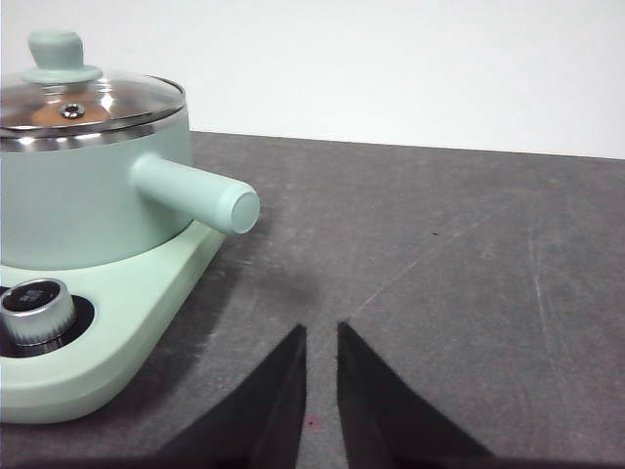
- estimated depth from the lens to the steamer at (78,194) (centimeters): 26.5
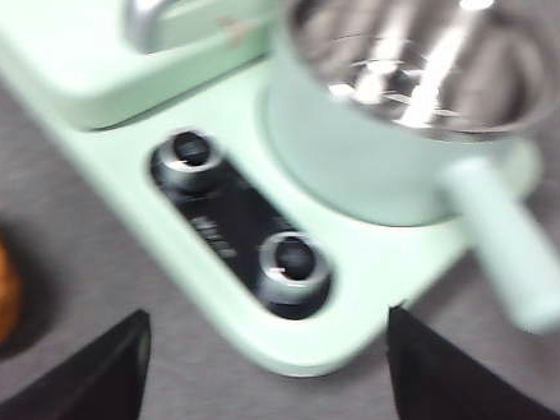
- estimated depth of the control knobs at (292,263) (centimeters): 29.4
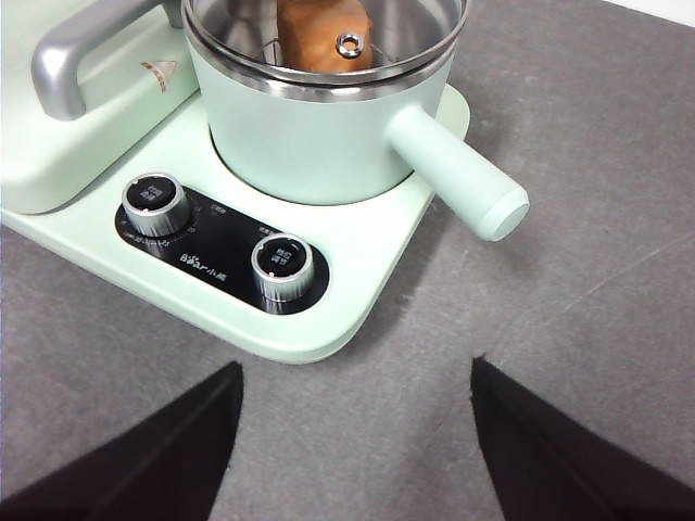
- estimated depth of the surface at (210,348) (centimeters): 30.9
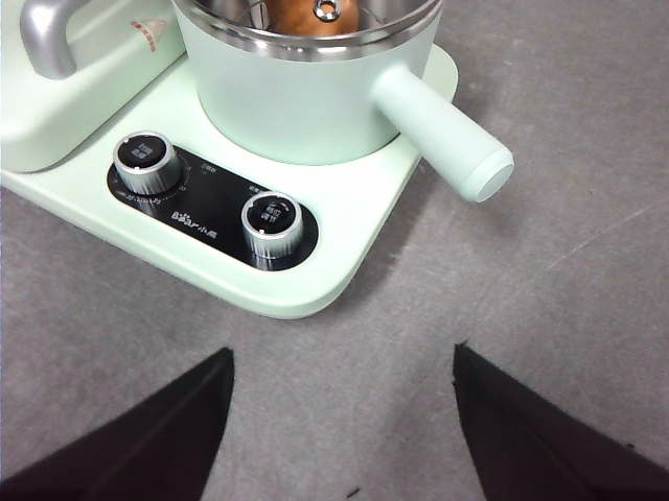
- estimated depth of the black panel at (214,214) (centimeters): 27.5
